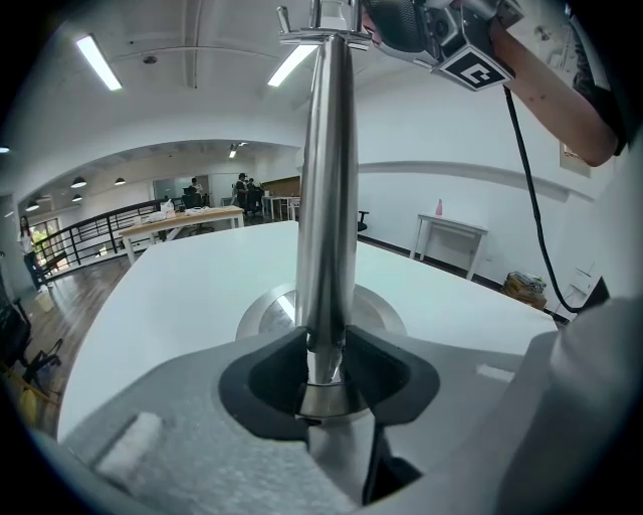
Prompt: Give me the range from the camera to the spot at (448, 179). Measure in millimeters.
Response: That's 1632 millimeters.

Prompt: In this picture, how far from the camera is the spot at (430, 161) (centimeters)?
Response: Maybe 170.6 centimeters.

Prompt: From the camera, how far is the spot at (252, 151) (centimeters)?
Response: Roughly 468.9 centimeters.

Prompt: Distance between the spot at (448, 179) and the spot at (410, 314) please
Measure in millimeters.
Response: Straight line: 2452 millimeters.

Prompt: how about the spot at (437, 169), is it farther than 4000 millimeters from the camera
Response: no

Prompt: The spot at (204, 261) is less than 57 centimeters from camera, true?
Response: yes

